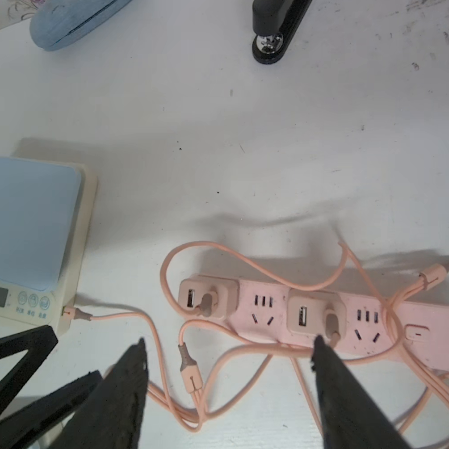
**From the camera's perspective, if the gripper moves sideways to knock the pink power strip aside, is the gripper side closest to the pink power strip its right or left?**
right

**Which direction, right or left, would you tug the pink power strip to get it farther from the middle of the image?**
right

